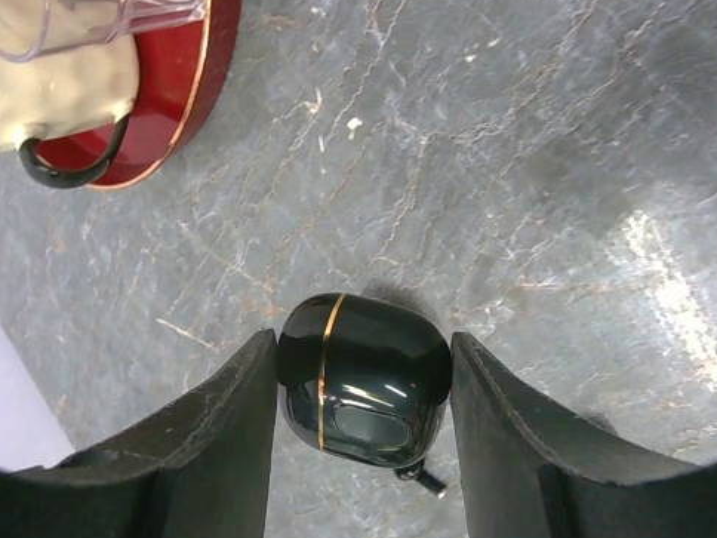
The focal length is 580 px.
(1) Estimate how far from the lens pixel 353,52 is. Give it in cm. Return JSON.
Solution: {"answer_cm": 24.6}
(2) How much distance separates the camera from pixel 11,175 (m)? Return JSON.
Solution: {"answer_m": 0.509}
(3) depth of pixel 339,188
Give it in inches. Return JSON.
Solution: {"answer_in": 11.0}
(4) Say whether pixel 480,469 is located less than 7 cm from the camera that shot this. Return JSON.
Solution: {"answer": false}
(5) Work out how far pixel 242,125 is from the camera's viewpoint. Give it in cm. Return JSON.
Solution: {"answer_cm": 30.5}
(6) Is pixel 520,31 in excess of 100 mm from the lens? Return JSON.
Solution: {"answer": true}
